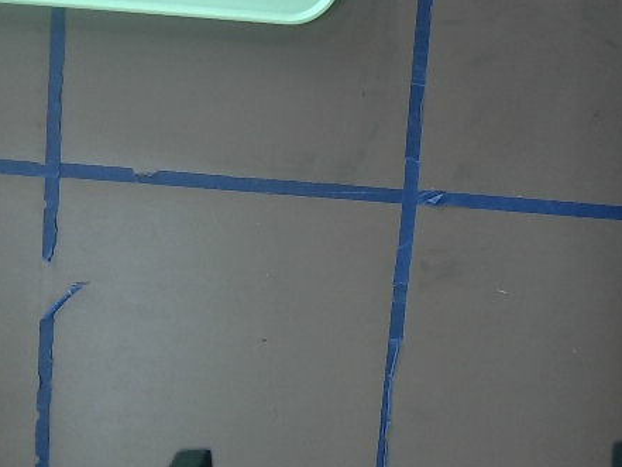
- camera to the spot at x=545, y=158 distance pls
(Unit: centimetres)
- 43.8 cm
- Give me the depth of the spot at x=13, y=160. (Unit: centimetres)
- 45.6 cm
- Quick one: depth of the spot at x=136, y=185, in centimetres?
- 45.4 cm
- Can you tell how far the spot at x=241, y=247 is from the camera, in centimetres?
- 45.6 cm
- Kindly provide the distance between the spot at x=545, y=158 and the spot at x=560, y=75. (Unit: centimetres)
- 5.7 cm
